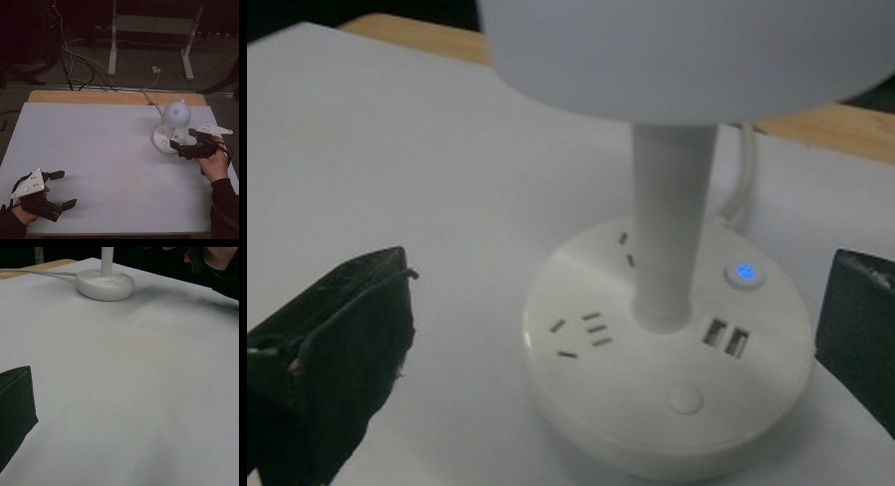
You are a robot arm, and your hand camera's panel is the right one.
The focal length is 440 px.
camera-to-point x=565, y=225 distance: 26 cm
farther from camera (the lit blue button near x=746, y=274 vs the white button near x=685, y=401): the lit blue button
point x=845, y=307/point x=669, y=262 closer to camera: point x=845, y=307
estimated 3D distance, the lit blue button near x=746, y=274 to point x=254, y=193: 33 cm
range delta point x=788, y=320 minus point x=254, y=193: -14 cm
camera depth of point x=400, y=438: 18 cm
